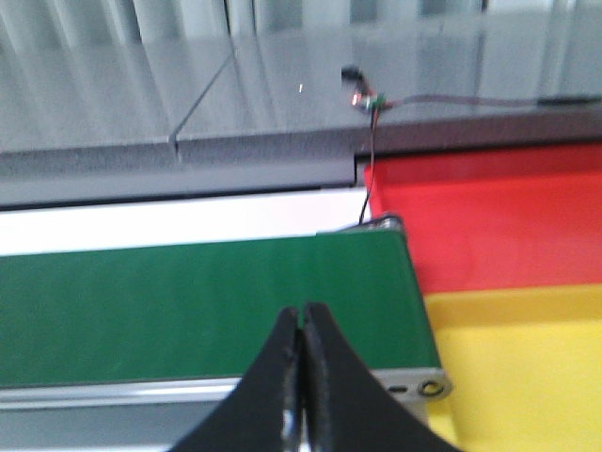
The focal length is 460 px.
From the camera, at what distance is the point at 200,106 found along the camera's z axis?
669 millimetres

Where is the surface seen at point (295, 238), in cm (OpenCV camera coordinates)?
(-0.2, 2.1, 40.8)

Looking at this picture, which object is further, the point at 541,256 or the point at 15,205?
the point at 15,205

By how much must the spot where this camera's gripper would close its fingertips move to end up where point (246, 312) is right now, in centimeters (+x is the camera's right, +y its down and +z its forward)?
(-4.1, 3.9, 22.4)

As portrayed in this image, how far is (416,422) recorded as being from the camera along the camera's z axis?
0.217 ft

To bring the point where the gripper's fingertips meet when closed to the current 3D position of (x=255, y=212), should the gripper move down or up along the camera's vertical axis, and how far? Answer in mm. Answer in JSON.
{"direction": "up", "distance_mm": 35}

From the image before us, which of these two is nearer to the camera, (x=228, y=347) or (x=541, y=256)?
(x=228, y=347)

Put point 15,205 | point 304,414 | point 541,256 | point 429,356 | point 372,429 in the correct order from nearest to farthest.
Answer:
1. point 372,429
2. point 304,414
3. point 429,356
4. point 541,256
5. point 15,205

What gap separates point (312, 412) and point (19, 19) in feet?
4.570

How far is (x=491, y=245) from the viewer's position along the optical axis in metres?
0.482

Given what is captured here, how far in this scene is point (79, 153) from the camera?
1.930 feet

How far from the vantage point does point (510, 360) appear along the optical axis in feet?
1.189

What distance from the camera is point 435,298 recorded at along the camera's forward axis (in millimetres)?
389

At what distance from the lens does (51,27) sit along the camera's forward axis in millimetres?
1205

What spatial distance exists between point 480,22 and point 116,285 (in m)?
0.919

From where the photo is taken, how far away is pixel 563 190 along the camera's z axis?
554mm

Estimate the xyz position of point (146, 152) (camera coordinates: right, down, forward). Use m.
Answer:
(-0.190, -0.079, 0.582)

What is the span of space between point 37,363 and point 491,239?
0.426 metres

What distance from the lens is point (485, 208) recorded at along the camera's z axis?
53.8cm

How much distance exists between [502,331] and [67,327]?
0.343 m

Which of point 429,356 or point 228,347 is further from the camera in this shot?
point 228,347

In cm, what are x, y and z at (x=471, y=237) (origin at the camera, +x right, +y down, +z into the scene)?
(18.5, 2.4, 49.6)

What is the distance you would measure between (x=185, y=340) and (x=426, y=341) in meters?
0.163

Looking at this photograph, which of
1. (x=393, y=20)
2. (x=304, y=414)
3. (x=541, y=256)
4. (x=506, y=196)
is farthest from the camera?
(x=393, y=20)

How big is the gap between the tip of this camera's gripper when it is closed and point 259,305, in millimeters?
233

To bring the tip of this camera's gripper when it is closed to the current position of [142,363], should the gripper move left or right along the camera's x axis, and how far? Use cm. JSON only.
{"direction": "left", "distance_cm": 10.7}

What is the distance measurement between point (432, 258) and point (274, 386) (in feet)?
1.379
